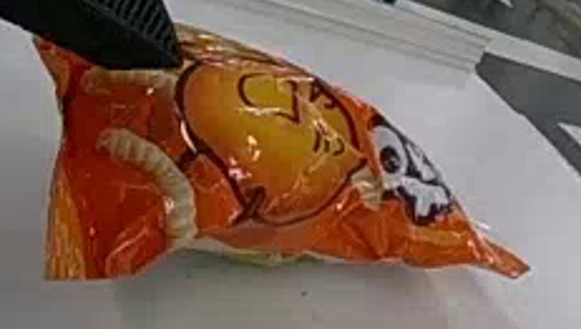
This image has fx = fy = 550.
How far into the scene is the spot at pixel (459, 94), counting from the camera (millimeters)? 590mm
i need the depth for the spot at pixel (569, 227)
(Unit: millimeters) 435mm
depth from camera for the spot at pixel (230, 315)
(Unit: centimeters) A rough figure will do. 26cm
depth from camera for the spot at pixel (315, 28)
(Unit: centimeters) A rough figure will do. 56cm
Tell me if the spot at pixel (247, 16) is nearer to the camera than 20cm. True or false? False
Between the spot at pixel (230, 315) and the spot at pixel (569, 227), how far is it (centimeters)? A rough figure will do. 32cm
